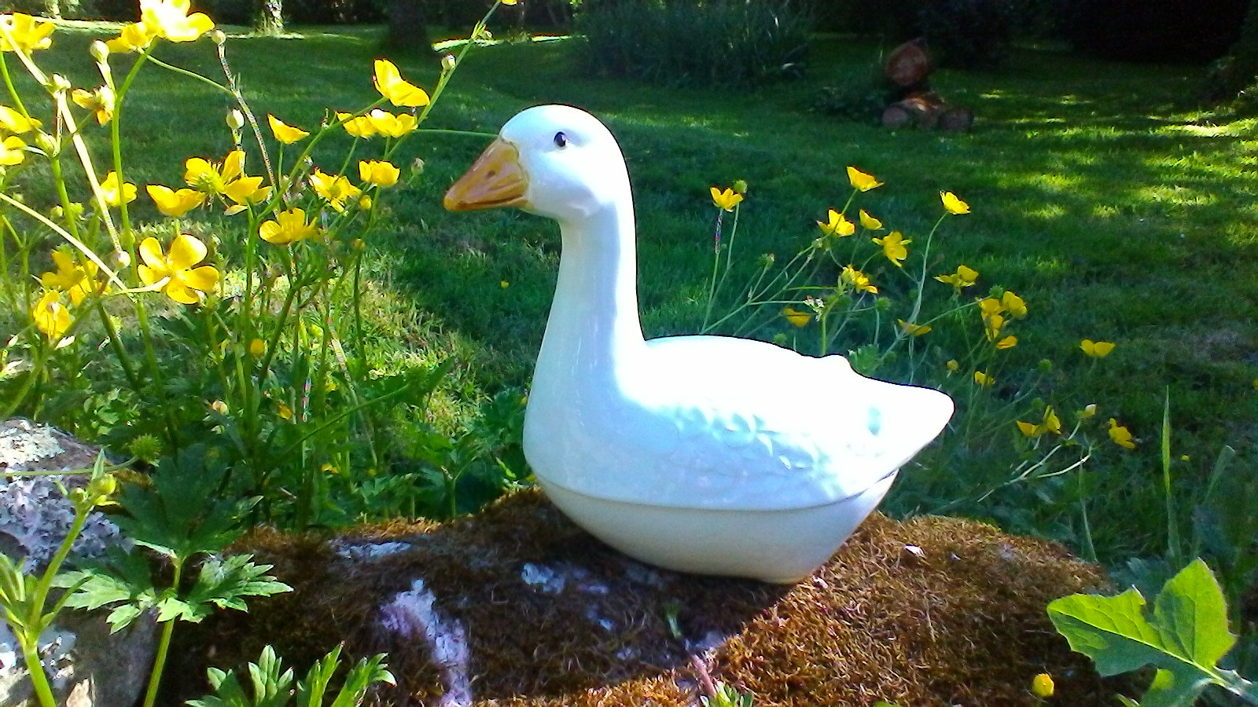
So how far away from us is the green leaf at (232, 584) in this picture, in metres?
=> 0.531 m
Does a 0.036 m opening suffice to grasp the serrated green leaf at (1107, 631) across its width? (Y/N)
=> N
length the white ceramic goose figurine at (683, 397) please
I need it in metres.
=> 0.230 m
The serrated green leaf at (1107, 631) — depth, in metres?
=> 0.535 m
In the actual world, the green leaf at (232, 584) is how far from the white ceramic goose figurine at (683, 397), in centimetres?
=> 20.2 cm
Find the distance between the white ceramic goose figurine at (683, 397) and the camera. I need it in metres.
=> 0.590 m
